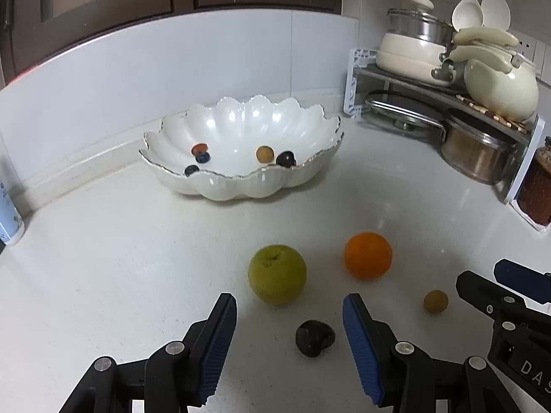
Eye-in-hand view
[request] What displacement of the scalloped white bowl at (232, 129), in camera-frame left/right, up/down and forward/back, would make it coincide with the orange at (367, 252)? Give it in centimeters.
[reply] right 17, down 20, back 21
[request] The orange at (367, 252): which way does the green fruit at (276, 271) have to move to get there, right or left?
[reply] right
[request] Can you confirm whether the green fruit at (276, 271) is wider than 8.7cm?
[reply] no
[request] Would carrying the scalloped white bowl at (232, 129) to the green fruit at (276, 271) move it farther from the camera or closer to the camera?
[reply] closer
[request] On the screen, to get to the scalloped white bowl at (232, 129), which vertical direction does the green fruit at (276, 271) need to take?
[reply] up
